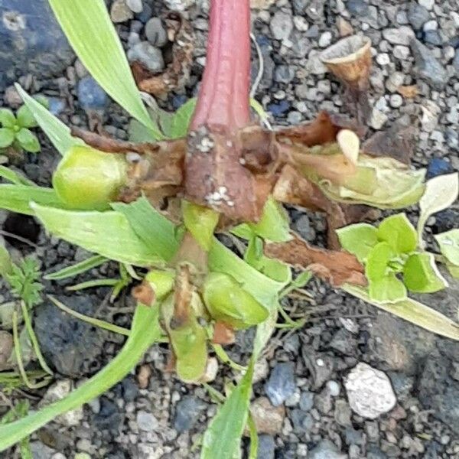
- Depth of the small stone fragment at column 369, row 392 from the viewer?
- Close to 10.5 in.
- longest dimension the swollen green capsule at column 187, row 340
- Best guess, 0.5 in.
- Grasp planning: width of the swollen green capsule at column 187, row 340?
- About 0.2 in.
- How far should the jaws open to grab the round green fruit at column 89, row 177?
- My estimate is 0.4 in.
- gripper aperture needed for the gray stone at column 69, row 336?
- Around 0.6 in across.
